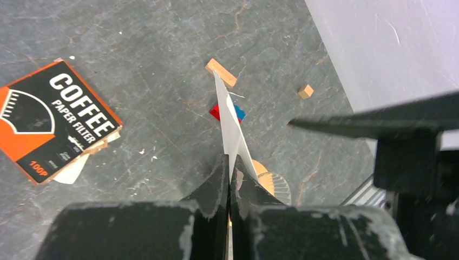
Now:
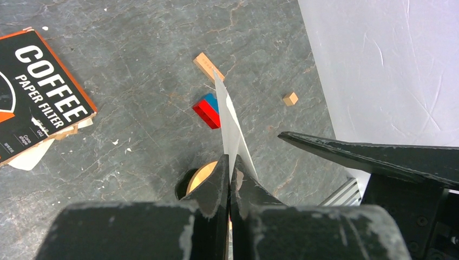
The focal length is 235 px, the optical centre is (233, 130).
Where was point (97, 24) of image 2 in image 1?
[114, 46]
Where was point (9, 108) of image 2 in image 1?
[50, 130]
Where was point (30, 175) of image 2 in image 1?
[72, 188]
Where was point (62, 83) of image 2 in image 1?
[90, 103]
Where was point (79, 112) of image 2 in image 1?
[107, 127]
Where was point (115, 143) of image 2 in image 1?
[142, 152]
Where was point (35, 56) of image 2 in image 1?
[66, 82]
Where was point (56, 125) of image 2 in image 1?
[89, 141]
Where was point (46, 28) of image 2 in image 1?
[72, 57]
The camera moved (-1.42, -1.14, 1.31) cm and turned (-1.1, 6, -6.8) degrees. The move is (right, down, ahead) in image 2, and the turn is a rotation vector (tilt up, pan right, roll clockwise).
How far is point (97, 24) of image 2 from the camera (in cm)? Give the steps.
Match in image 1: (114, 46)
Lens distortion: small
With the camera's turn undone = (114, 46) rotated by (1.1, -6, 6.8) degrees = (92, 20)
Shift in x = 92 - 97 = -5 px, too small to triangulate
Depth: about 39.7 cm
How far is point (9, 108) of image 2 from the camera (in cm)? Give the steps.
Match in image 1: (50, 130)
Lens distortion: small
With the camera's turn undone = (50, 130) rotated by (1.1, -6, 6.8) degrees = (8, 100)
Shift in y = 100 - 108 = -8 px, too small to triangulate
Depth: about 28.7 cm
